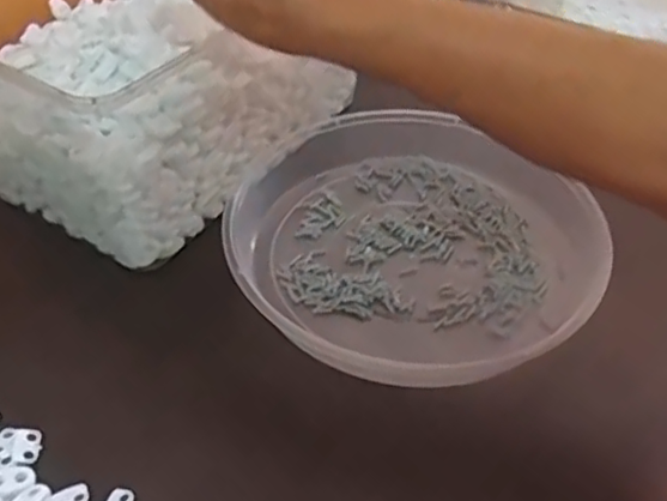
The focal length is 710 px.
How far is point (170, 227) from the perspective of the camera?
0.450 meters

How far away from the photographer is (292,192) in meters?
0.511

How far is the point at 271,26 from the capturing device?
1.008ft

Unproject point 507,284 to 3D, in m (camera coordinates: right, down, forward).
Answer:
(0.110, 0.022, 0.447)

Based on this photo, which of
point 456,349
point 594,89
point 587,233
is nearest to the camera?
point 594,89

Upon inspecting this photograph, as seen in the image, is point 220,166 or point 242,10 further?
point 220,166

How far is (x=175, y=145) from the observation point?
0.417 metres

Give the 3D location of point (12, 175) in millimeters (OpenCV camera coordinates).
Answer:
(-209, -49, 467)

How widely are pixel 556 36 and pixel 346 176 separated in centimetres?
24.5

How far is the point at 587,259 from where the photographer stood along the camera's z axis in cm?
43.8

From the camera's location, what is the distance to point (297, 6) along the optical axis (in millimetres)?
301

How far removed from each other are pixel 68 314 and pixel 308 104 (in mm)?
222

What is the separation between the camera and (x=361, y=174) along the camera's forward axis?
52.4 centimetres

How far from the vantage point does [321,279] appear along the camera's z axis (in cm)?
45.1

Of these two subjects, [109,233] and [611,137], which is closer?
[611,137]

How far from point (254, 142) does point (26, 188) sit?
0.152 meters

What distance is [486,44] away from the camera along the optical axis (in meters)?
0.297

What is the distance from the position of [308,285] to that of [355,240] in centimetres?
5.3

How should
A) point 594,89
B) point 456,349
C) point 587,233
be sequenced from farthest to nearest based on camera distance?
1. point 587,233
2. point 456,349
3. point 594,89

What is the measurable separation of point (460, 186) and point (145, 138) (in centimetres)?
23.4

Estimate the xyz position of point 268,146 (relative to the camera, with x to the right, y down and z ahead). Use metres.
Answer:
(-0.047, -0.075, 0.514)

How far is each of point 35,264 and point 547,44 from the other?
33.7 centimetres

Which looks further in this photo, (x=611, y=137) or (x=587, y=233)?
(x=587, y=233)
